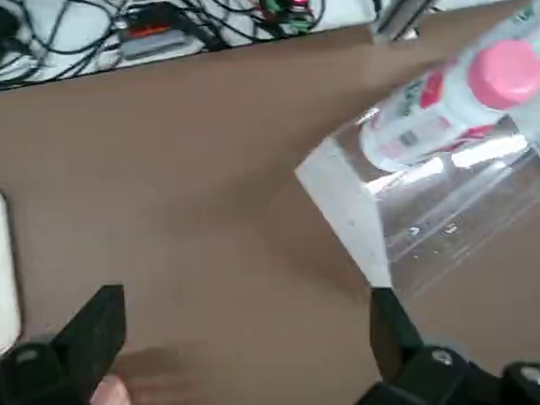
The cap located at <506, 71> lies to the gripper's right.
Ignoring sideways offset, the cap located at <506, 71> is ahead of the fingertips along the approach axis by 4 inches.
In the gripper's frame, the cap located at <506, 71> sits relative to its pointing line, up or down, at 4 inches up.
